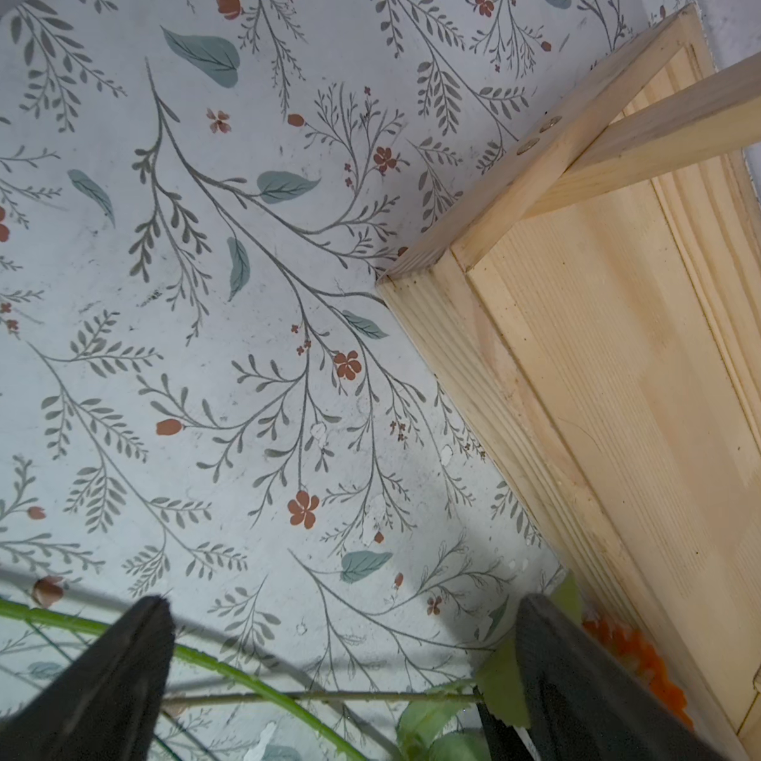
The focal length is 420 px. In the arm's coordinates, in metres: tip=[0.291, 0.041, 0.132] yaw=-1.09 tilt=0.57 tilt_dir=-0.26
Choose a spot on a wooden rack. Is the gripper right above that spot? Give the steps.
Wooden rack: pixel (588, 299)
Spot straight below the gripper: (254, 470)
Gap right in the image ~ 0.223 m
Gap up in the image ~ 0.086 m
Image right, in the arm's axes = (cos(yaw), sin(yaw)) = (cos(-1.09), sin(-1.09)) = (0.462, -0.887)
Image up, in the arm's axes = (-sin(yaw), cos(yaw)) = (0.887, 0.462)
Move = gap right * image right + gap up * image up = 0.223 * (0.462, -0.887) + 0.086 * (0.887, 0.462) = (0.179, -0.158) m
Goal = tip + move = (0.291, 0.041) + (0.179, -0.158) = (0.470, -0.117) m
Length of the move = sqrt(0.179**2 + (-0.158)**2) = 0.239 m
Lined up (within 0.02 m)? 0.239 >= 0.02, so no
